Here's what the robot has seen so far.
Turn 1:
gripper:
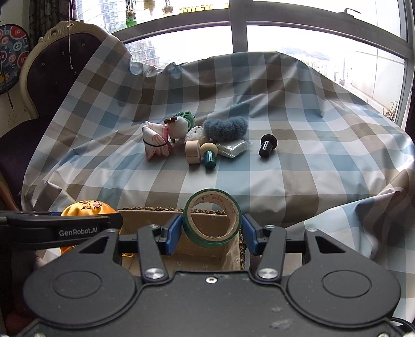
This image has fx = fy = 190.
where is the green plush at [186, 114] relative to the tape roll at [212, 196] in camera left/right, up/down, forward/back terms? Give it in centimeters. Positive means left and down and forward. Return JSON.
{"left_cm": 6.2, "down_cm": -15.6, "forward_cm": 30.7}
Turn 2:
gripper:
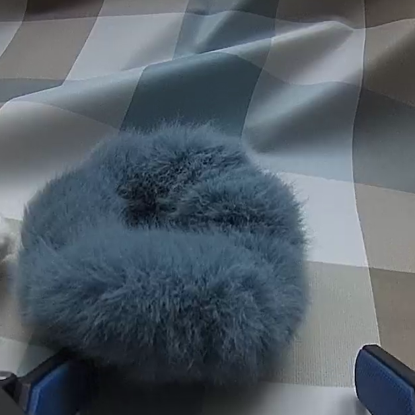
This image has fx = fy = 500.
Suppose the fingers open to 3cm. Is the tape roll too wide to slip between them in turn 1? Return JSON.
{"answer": true}
